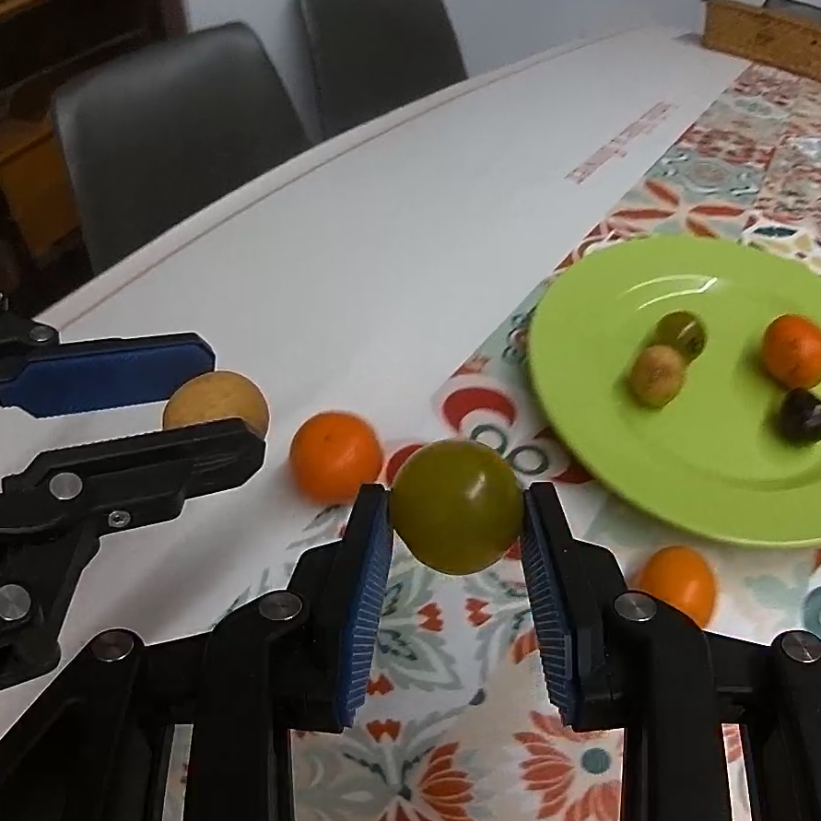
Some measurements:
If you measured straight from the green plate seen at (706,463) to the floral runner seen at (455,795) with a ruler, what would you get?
About 17.3 cm, straight-line.
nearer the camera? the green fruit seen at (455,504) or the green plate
Pretty sure it's the green fruit.
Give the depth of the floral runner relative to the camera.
14.5 cm, roughly.
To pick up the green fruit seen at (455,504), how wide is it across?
I'd put it at 2.6 cm.
